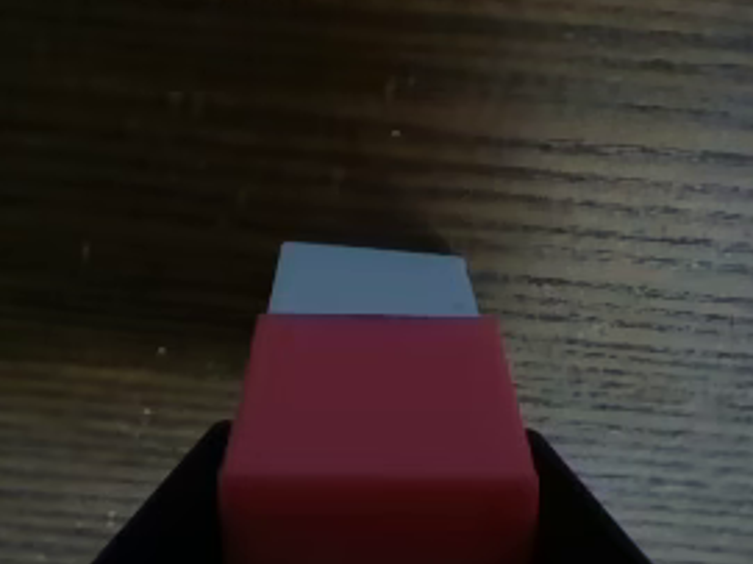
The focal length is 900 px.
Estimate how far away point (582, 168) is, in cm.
12.5
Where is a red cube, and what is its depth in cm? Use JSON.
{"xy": [382, 440], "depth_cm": 7.9}
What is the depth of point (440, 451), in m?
0.078
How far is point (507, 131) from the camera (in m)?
0.123
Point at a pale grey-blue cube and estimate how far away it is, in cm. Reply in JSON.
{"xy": [382, 284], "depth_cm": 11.7}
